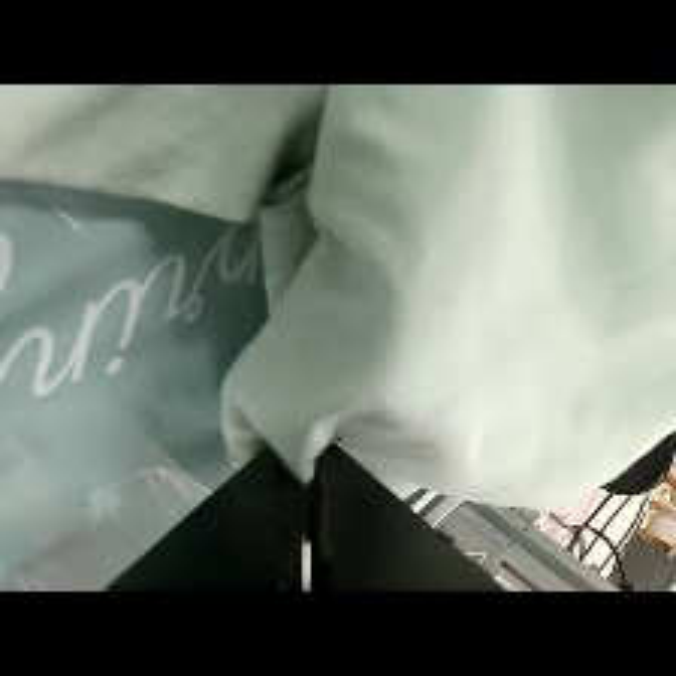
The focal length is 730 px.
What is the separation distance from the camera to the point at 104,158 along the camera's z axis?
120 mm

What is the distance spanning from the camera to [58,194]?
124mm
